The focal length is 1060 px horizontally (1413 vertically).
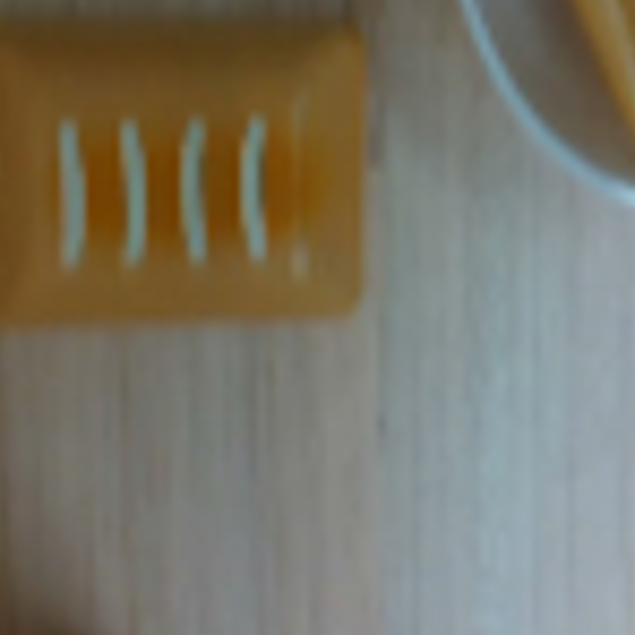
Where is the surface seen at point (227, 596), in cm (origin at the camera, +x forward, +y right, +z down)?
(28.8, -2.4, 5.6)

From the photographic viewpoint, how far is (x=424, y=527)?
0.284 metres

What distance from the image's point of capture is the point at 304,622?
0.944 feet

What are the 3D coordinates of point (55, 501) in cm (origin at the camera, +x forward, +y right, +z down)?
(28.8, -7.0, 3.7)

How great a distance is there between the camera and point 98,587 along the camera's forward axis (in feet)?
0.959

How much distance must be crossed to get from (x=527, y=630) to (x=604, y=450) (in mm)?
43

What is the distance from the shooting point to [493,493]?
0.930 ft

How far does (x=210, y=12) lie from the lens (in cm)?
27.2

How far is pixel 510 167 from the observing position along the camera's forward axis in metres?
0.276

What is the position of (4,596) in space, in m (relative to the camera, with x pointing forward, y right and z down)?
(0.293, -0.084, 0.056)

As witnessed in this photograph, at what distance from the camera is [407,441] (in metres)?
0.280

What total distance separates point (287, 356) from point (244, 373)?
0.039 feet

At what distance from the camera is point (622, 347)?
0.915 feet

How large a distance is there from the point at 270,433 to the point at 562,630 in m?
0.090

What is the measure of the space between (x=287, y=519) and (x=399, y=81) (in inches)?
3.60

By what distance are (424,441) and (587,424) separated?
0.044 meters

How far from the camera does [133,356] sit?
28.2 cm

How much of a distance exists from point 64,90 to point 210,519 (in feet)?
0.307
